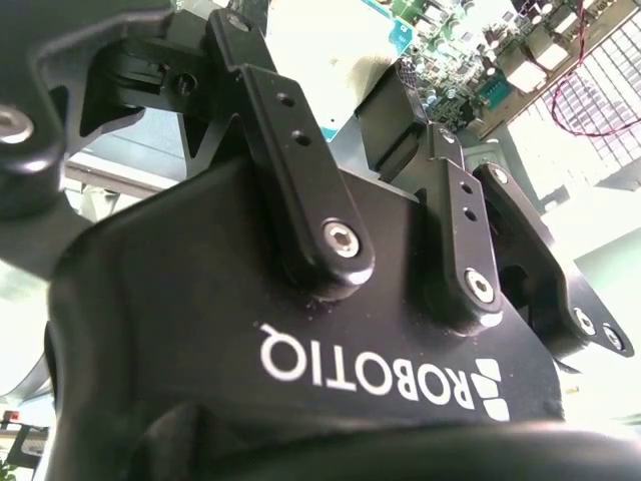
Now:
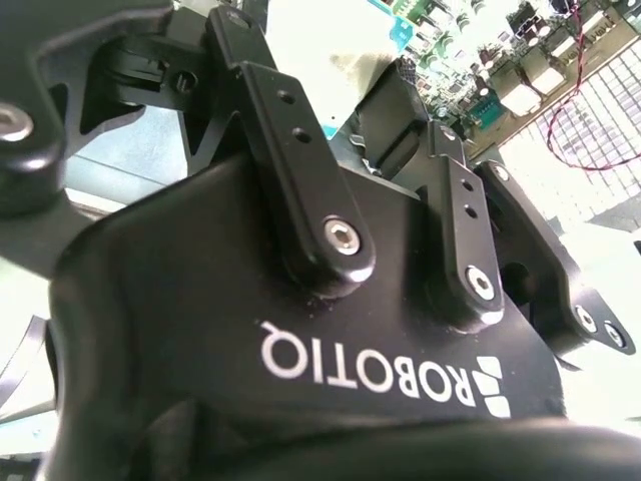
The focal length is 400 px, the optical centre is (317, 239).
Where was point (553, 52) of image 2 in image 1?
[556, 29]
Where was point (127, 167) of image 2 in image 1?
[163, 147]
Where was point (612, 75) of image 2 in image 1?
[614, 47]
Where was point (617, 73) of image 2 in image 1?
[619, 44]
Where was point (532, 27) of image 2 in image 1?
[535, 5]
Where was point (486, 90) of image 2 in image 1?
[493, 70]
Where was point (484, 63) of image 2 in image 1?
[490, 43]
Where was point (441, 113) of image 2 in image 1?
[450, 95]
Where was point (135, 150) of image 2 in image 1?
[169, 133]
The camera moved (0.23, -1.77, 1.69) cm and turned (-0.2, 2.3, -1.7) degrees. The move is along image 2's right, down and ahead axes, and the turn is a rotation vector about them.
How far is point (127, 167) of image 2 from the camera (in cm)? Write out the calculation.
Match in image 1: (163, 147)
Lens distortion: small
With the camera's turn undone = (163, 147) rotated by (0.2, -2.3, 1.7) degrees = (147, 139)
Parallax in y = 139 - 167 = -28 px
Pixels from centre = 139 - 239 = -100 px
Depth = (focal length × move down - pixels from centre × move ahead) / parallax = (400 × (-1.77) - (-100) × 1.69) / (-28) = (-708 - (-169)) / (-28) = -539 / (-28) = 19.2 cm
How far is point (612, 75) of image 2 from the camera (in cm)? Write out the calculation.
Match in image 1: (614, 47)
Lens distortion: small
With the camera's turn undone = (614, 47) rotated by (0.2, -2.3, 1.7) degrees = (596, 59)
Parallax in x = 596 - 612 = -16 px
Pixels from centre = 596 - 317 = 279 px
Depth = (focal length × move right - pixels from centre × move ahead) / parallax = (400 × 0.23 - 279 × 1.69) / (-16) = (92 - 471.51) / (-16) = -379.51 / (-16) = 23.7 cm
